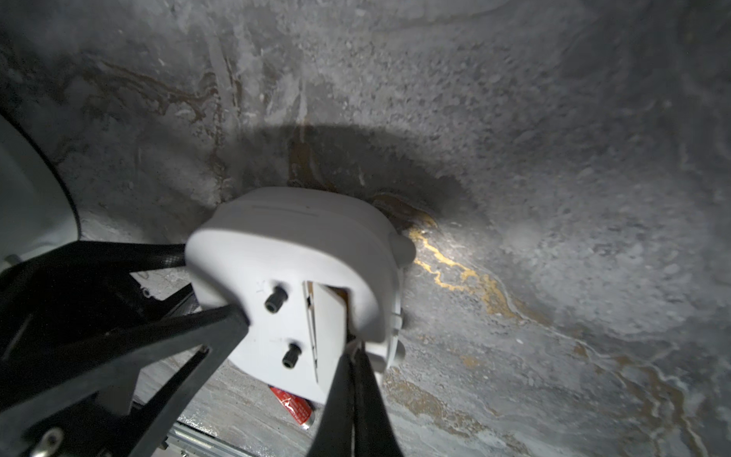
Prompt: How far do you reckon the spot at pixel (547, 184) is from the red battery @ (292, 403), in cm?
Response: 21.0 cm

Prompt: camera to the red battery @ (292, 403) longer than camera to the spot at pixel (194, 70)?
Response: Yes

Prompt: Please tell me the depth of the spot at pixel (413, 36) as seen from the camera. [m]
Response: 0.083 m

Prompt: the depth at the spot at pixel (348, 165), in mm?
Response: 109 mm

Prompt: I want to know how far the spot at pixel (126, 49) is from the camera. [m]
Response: 0.113 m

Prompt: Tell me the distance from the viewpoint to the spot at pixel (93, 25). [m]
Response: 0.112 m

